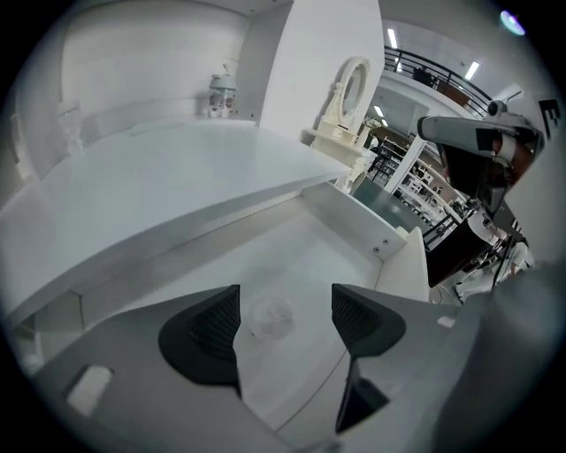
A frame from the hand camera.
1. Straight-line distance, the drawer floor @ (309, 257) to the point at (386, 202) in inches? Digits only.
127.7
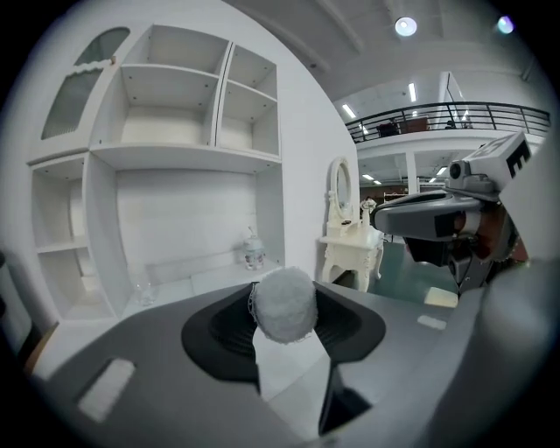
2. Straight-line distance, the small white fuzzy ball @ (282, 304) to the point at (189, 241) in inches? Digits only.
24.0
